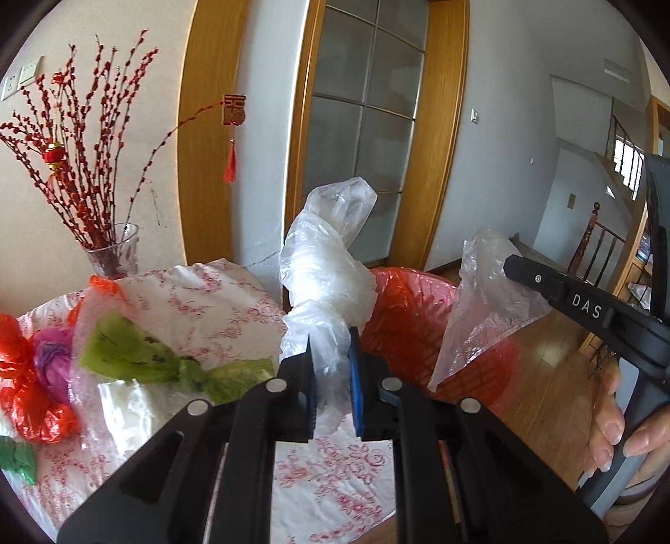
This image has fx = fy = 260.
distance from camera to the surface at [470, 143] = 135.9 centimetres
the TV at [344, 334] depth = not in the image
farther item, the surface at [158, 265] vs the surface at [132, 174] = the surface at [158, 265]
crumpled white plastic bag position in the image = [327, 268]
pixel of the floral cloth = [209, 305]
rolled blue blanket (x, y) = rolled blue blanket not visible
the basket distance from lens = 43.8 centimetres
